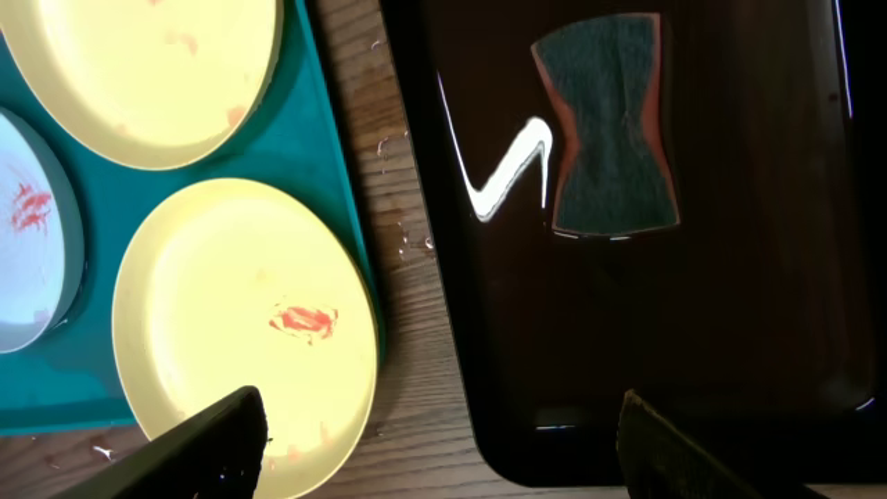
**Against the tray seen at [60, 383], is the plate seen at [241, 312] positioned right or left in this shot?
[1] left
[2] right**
2

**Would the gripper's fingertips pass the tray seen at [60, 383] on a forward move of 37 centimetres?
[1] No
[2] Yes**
2

